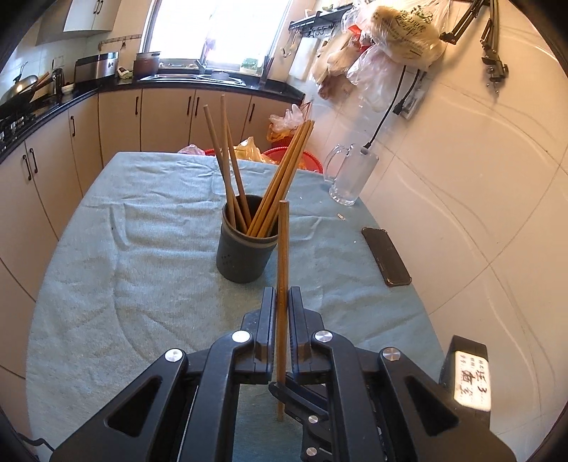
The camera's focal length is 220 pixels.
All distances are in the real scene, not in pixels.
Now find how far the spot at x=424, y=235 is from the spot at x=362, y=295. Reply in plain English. A straight line from the spot at x=362, y=295 to the spot at x=424, y=235 would be 0.312 metres long.
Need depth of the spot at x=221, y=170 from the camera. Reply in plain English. From the viewpoint of this photo, the spot at x=221, y=170 is 0.239 metres away.
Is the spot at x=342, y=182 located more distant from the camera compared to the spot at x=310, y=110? No
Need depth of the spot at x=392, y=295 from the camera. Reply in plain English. The camera sees the spot at x=392, y=295 at a depth of 0.382 metres.
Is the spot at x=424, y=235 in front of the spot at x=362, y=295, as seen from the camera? No
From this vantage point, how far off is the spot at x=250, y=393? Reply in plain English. The camera's distance to the spot at x=250, y=393 comes out to 0.202 metres.
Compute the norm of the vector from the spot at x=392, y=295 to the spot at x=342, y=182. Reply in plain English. The distance from the spot at x=392, y=295 to the spot at x=342, y=182 is 0.305 metres.
